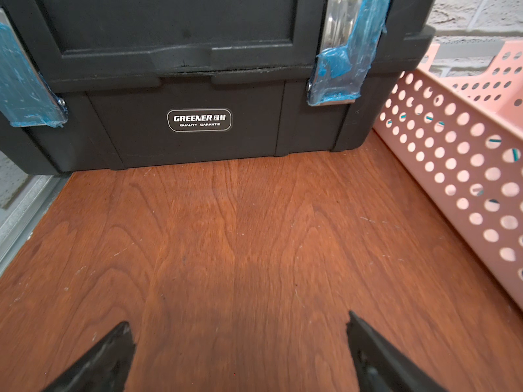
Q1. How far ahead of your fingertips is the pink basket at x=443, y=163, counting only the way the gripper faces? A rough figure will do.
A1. Close to 5 in.

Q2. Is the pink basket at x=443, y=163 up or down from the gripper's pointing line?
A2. It's up in the gripper's frame.

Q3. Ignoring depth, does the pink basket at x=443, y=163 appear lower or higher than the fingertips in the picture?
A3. The pink basket at x=443, y=163 is higher in the picture.

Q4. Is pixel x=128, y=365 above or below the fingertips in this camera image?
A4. Pixel x=128, y=365 appears below the fingertips in the camera image.

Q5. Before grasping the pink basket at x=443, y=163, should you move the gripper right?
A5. Yes.

